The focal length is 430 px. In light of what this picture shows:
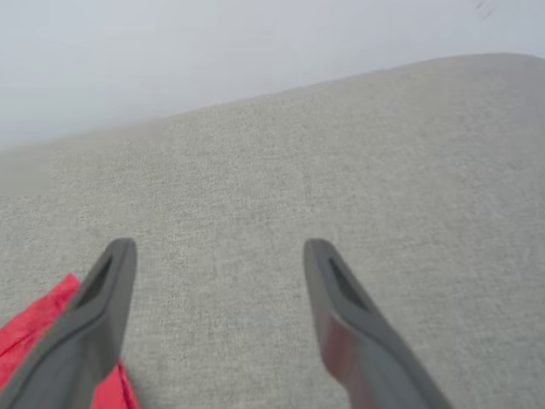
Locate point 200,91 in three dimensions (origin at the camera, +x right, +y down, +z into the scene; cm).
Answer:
(-9.9, -15.6, 58.8)

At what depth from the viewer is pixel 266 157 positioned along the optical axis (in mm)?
335

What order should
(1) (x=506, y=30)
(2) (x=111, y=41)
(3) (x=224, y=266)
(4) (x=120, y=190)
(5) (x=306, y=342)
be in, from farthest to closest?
(1) (x=506, y=30)
(2) (x=111, y=41)
(4) (x=120, y=190)
(3) (x=224, y=266)
(5) (x=306, y=342)

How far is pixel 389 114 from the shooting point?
0.361 meters

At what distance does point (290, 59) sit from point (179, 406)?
482 mm

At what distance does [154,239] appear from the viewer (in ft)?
0.911

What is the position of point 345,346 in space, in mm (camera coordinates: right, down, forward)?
(14, 27, 84)

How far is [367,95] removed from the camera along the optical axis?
1.301 feet

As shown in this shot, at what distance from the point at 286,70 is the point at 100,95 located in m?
0.256

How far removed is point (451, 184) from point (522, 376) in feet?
0.420

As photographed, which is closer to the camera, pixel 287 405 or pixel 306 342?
pixel 287 405

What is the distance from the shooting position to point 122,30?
0.524 metres

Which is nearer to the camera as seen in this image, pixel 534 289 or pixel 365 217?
pixel 534 289

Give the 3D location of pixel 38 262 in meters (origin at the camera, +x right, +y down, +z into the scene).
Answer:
(-0.161, 0.039, 0.275)

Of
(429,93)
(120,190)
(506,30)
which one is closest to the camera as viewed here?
(120,190)

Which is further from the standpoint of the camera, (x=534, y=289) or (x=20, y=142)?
(x=20, y=142)

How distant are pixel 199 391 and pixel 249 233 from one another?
10.4 centimetres

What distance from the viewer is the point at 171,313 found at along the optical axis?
0.761 ft

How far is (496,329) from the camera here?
21.1 centimetres

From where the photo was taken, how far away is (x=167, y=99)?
0.590m

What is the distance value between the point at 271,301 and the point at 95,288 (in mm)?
155

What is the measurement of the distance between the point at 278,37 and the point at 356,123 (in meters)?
0.253

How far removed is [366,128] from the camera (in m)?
0.350
